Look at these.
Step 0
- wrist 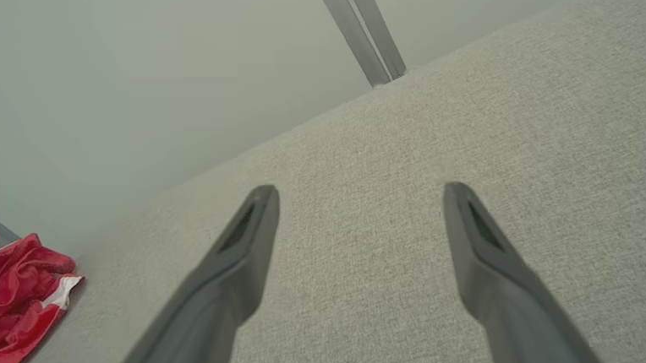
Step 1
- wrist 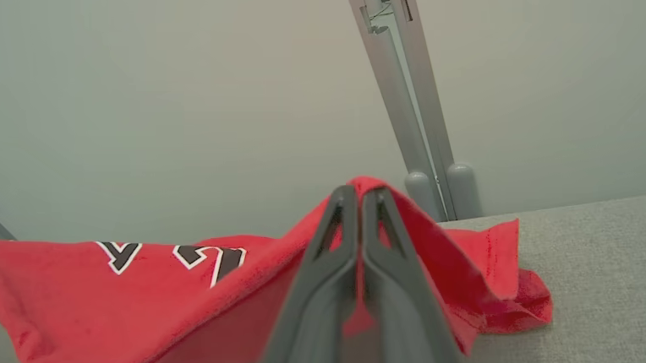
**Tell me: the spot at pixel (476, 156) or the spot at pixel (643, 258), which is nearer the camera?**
spot at pixel (643, 258)

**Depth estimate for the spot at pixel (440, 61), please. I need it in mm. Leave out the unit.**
521

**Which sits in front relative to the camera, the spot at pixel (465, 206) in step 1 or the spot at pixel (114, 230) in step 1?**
spot at pixel (465, 206) in step 1

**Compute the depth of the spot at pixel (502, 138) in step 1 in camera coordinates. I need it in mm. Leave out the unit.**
564

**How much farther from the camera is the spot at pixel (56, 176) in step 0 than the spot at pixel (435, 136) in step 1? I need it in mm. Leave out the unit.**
364

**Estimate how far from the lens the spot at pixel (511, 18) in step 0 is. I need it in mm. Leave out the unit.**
681

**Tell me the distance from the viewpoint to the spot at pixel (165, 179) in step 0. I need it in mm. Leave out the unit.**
939

